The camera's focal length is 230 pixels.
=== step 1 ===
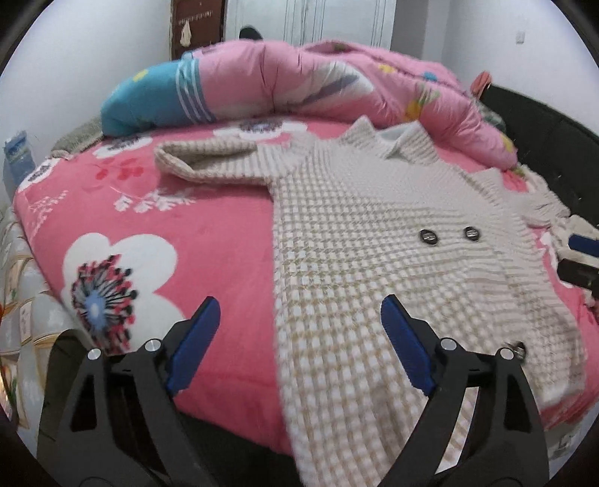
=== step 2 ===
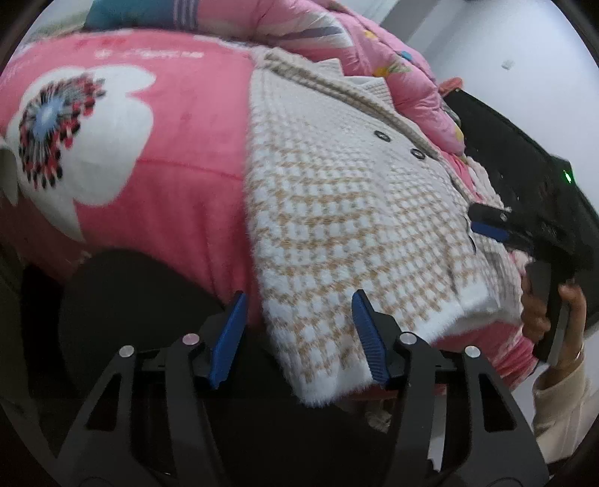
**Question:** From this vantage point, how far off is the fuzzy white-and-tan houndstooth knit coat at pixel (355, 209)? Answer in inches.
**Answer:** I'd estimate 5.8 in.

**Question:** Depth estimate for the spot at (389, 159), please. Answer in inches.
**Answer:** Depth: 9.5 in.

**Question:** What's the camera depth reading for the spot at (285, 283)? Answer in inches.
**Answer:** It's about 4.5 in away.

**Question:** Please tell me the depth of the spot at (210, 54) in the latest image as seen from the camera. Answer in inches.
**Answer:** Approximately 10.1 in.

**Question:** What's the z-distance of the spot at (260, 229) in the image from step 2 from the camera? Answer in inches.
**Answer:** Somewhere near 4.7 in.

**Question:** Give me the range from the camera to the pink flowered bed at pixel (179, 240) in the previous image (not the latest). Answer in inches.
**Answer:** Close to 9.3 in.

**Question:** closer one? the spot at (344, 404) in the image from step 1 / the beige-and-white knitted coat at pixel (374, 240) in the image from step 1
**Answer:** It's the spot at (344, 404) in the image from step 1.

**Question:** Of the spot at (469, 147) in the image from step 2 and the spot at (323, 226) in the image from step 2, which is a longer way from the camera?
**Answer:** The spot at (469, 147) in the image from step 2, by depth.

